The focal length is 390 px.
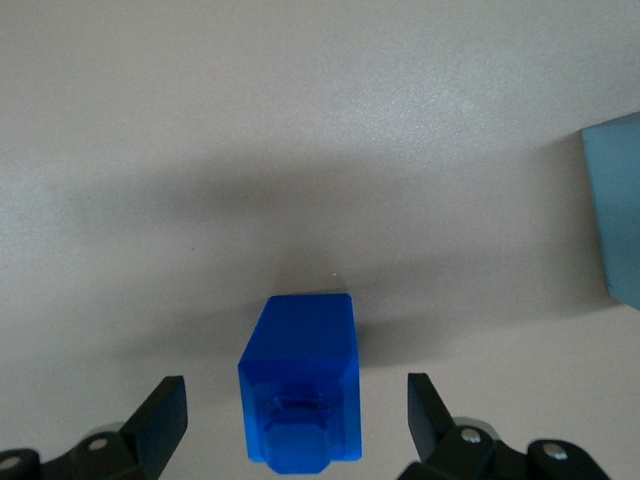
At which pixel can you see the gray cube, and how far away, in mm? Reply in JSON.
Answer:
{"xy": [616, 210], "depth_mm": 175}

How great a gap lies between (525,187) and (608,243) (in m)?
0.048

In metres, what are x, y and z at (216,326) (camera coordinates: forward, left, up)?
(0.215, 0.060, -0.048)

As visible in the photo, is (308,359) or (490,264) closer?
(308,359)

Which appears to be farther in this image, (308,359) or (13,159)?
(13,159)

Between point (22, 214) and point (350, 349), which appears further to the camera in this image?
point (22, 214)

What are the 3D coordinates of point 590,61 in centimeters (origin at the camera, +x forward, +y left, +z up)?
(18.1, -12.6, 8.5)

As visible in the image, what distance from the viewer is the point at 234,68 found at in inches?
7.33

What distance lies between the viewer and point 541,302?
20.6 centimetres

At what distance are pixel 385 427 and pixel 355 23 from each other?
0.713 feet

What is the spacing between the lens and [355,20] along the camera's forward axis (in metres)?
0.180

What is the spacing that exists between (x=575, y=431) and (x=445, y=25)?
0.233 meters

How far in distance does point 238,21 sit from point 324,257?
122 mm

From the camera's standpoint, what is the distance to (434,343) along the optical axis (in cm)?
21.3

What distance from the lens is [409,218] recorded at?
0.199 meters

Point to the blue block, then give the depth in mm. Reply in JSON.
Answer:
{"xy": [300, 385], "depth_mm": 141}

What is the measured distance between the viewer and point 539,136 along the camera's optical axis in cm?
18.8

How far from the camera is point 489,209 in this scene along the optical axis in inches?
7.74

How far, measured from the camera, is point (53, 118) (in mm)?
194
